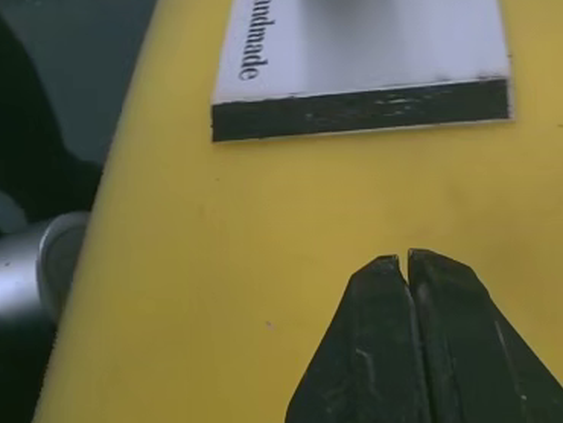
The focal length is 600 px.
**What's the camera's distance to the surface at <461, 359>?
a: 13 centimeters
b: 53 centimeters
c: 26 centimeters
d: 7 centimeters**
d

**Along the viewing direction, how far away is the surface at <382, 134>?
a: 16 centimeters
b: 8 centimeters
c: 30 centimeters**
a

**Which is nearer to us in this shot, the surface at <411, 402> or the surface at <206, 195>?
a: the surface at <206, 195>
b: the surface at <411, 402>**
b

**please estimate depth for the surface at <270, 154>
a: 7 centimeters
b: 10 centimeters
c: 16 centimeters**
c

**How far off is the surface at <219, 149> from whoever took this picture?
a: 8 centimeters
b: 17 centimeters
c: 11 centimeters
d: 25 centimeters**
b

**Find the distance between the surface at <390, 57> and the camera.
a: 32 centimeters
b: 17 centimeters
c: 9 centimeters
d: 58 centimeters**
b

**I'm wondering how far the surface at <270, 154> is from the surface at <206, 195>.
a: 1 centimeter
b: 2 centimeters
c: 4 centimeters**
b

